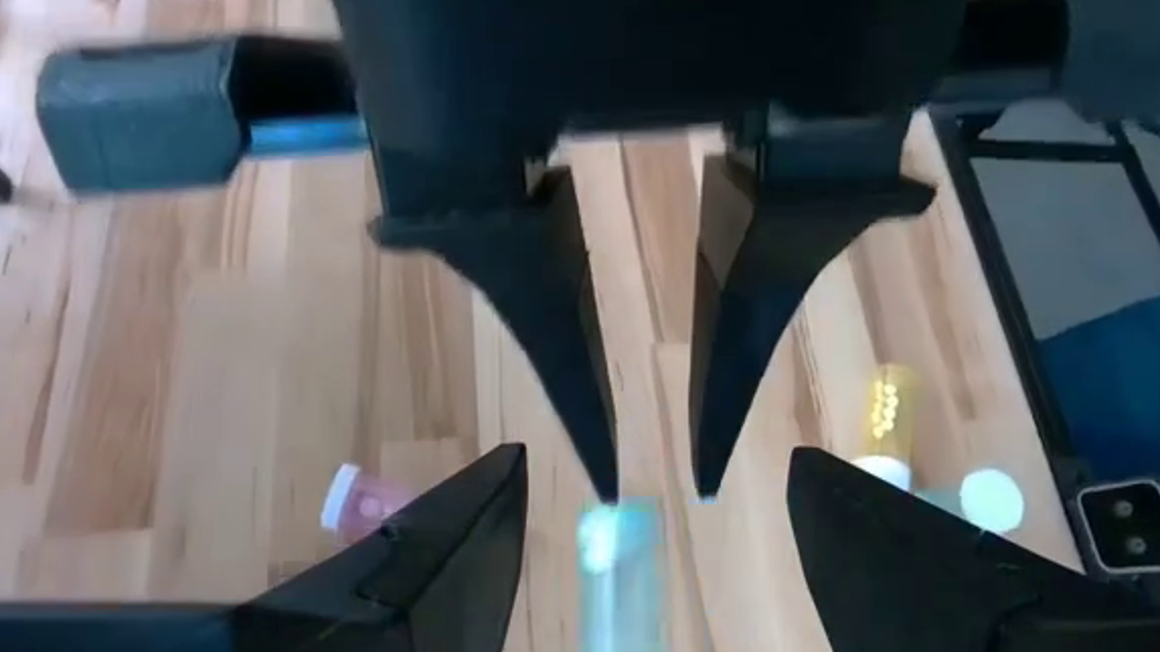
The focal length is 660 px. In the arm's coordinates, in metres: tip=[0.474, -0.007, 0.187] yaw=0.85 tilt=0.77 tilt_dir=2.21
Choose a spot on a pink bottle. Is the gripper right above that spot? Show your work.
Pink bottle: at (367, 499)
Going straight down, the gripper lands at: (546, 582)
Error right in the image ≈ -0.079 m
Error up in the image ≈ 0.031 m
Image right, in the arm's axes = (cos(yaw), sin(yaw)) = (cos(0.85), sin(0.85)) = (0.660, 0.751)
Image up, in the arm's axes = (-sin(yaw), cos(yaw)) = (-0.751, 0.660)
Move = error right × image right + error up × image up = -0.079 × (0.660, 0.751) + 0.031 × (-0.751, 0.660) = (-0.075, -0.039) m
New position = tip + move = (0.474, -0.007) + (-0.075, -0.039) = (0.399, -0.046) m
Length of the move = √((-0.075)² + (-0.039)²) = 0.085 m
Lined up (within 0.02 m)? 0.085 ≥ 0.02, so no
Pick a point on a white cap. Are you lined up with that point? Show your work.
White cap: at (992, 499)
Going straight down, the gripper lands at: (546, 582)
Error right in the image ≈ 0.190 m
Error up in the image ≈ 0.034 m
Image right, in the arm's axes = (cos(yaw), sin(yaw)) = (cos(0.85), sin(0.85)) = (0.660, 0.751)
Image up, in the arm's axes = (-sin(yaw), cos(yaw)) = (-0.751, 0.660)
Move = error right × image right + error up × image up = 0.190 × (0.660, 0.751) + 0.034 × (-0.751, 0.660) = (0.100, 0.165) m
New position = tip + move = (0.474, -0.007) + (0.100, 0.165) = (0.574, 0.158) m
Length of the move = √(0.100² + 0.165²) = 0.193 m
Lined up (within 0.02 m)? 0.193 ≥ 0.02, so no
